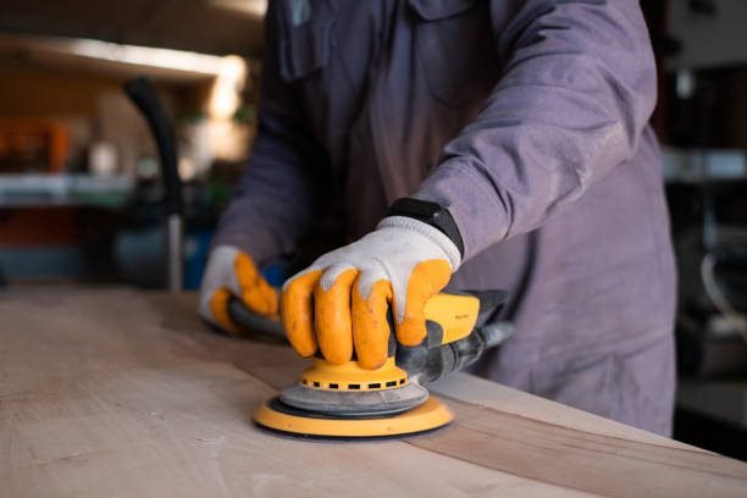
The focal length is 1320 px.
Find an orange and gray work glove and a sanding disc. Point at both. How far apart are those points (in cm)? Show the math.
Orange and gray work glove: at (369, 292), depth ≈ 97.4 cm
Sanding disc: at (352, 426), depth ≈ 99.6 cm
Offset across the image ≈ 10.3 cm
Depth offset = 99.6 - 97.4 = 2.2 cm
Straight-line distance = √(offset across the image² + depth offset²) = √(10.3² + 2.2²) = 10.5 cm
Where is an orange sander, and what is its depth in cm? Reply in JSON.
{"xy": [382, 386], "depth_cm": 102.8}
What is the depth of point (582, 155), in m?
1.145
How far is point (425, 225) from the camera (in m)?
1.042
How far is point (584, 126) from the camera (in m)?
1.148
